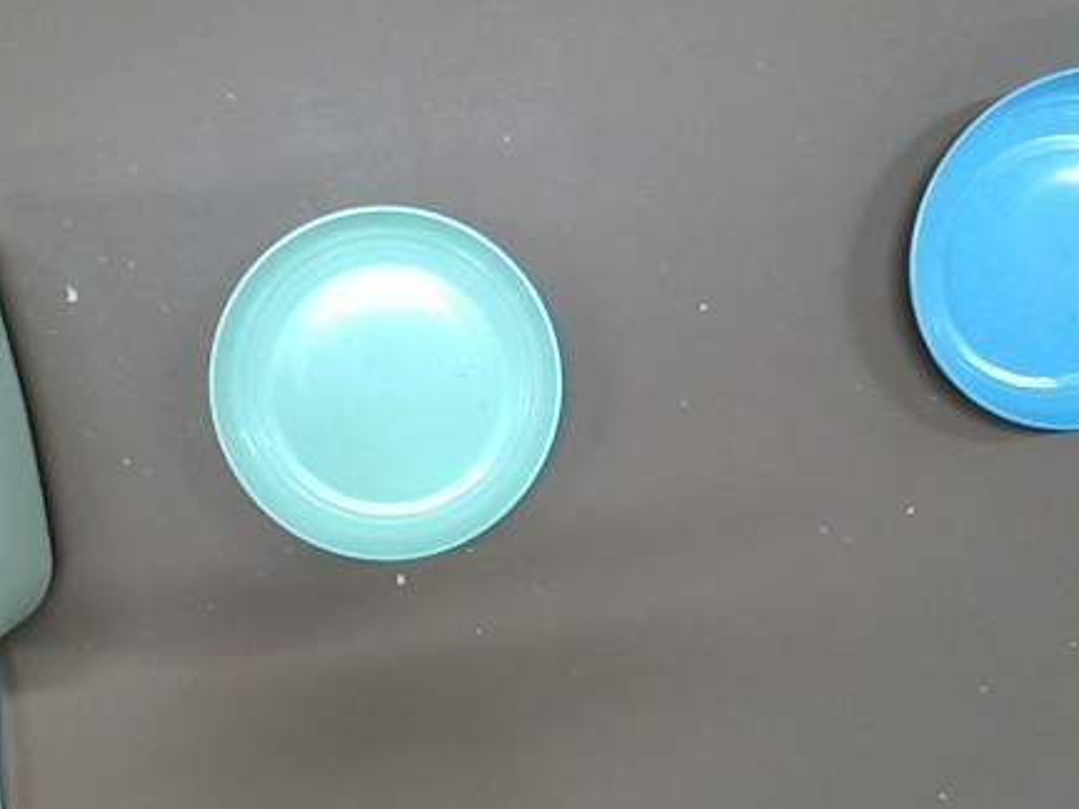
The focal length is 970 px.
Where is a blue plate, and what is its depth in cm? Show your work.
Location: (1062, 298)
Edges: (1062, 73), (1062, 428)
Apparent size = 428 - 73 = 355 px
Physical size ≈ 19.6 cm
Depth = focal length × physical size / apparent size = 970 × 19.6 / 355 = 53.6 cm
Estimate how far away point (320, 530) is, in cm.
56.8
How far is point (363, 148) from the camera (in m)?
0.544
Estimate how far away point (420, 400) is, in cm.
56.4
